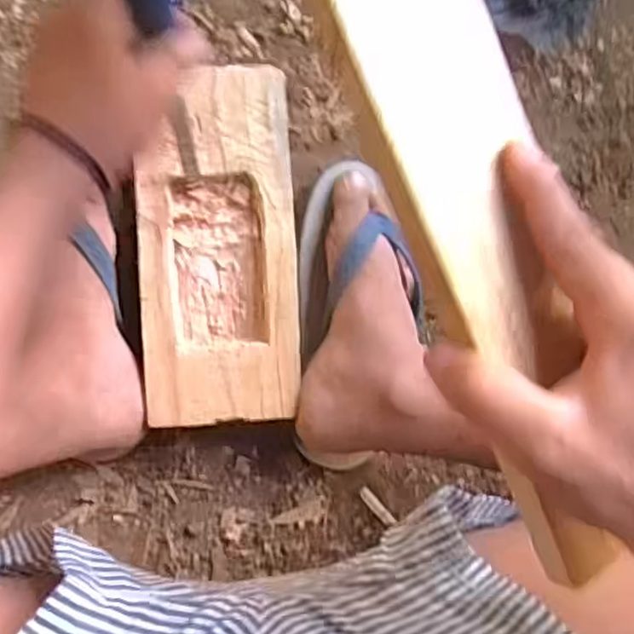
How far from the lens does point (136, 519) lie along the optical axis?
53.5cm

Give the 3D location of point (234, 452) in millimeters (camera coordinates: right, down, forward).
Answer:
(-68, 111, 551)

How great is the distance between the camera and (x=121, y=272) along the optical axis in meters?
0.492

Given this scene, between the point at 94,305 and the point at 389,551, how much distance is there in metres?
0.255

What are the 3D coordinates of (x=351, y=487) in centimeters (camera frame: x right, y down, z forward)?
(2.8, 14.0, 54.9)

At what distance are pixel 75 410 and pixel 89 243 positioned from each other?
11.7cm

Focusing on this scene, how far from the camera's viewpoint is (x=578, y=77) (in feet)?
1.983

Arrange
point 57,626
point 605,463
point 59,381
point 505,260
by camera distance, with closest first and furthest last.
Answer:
point 605,463 < point 505,260 < point 57,626 < point 59,381

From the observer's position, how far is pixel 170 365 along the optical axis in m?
0.494

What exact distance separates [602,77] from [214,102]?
355 millimetres

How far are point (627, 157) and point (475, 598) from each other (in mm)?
433

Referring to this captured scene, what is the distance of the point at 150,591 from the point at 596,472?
0.224 metres

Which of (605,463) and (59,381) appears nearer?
(605,463)

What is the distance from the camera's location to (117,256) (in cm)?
49.3

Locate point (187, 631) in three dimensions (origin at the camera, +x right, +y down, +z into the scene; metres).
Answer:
(-0.064, 0.155, 0.328)

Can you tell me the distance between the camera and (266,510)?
0.539m

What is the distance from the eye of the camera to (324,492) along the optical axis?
0.545m

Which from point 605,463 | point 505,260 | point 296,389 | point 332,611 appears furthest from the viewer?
point 296,389

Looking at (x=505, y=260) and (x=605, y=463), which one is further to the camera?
(x=505, y=260)

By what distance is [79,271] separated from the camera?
0.456 m

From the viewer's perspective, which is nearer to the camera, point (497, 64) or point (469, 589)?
point (497, 64)

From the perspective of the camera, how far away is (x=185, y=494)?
0.541 meters

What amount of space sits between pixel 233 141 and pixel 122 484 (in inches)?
11.35
